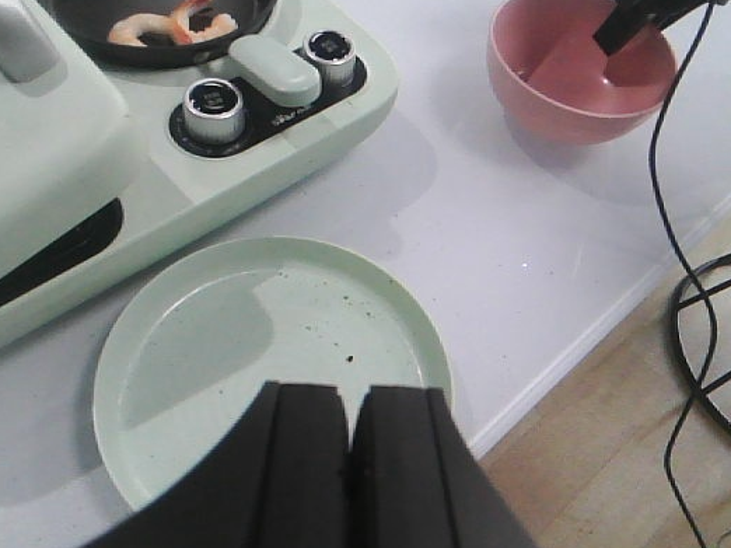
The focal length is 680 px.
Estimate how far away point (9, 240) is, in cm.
29.2
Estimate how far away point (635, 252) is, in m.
0.467
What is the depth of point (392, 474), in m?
0.088
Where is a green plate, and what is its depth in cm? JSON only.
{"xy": [200, 380], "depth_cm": 37.2}
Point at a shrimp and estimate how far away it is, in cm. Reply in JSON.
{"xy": [167, 25], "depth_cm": 43.7}
